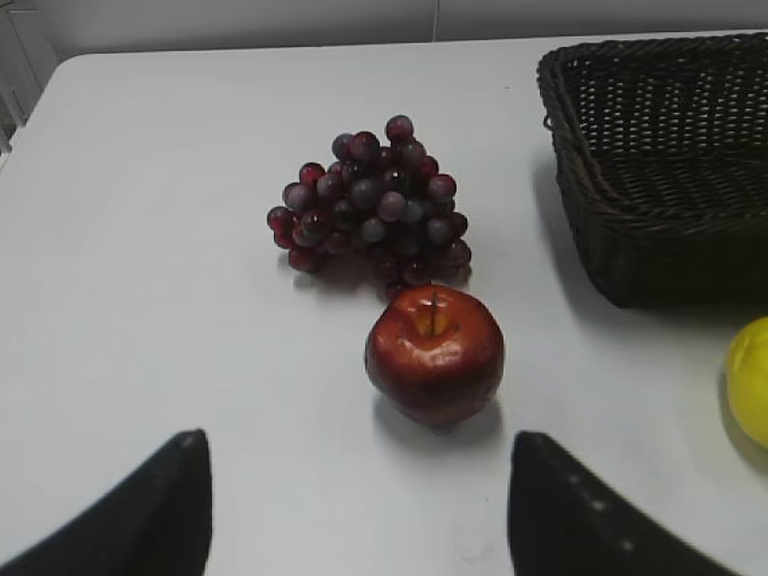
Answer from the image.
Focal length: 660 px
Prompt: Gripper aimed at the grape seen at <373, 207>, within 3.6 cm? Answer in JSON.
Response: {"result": true}

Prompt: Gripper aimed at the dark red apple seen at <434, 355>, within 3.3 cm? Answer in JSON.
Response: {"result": false}

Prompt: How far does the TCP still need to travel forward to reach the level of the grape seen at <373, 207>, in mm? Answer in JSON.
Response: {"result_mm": 328}

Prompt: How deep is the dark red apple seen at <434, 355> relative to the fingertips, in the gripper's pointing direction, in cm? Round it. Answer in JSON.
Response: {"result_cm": 21}

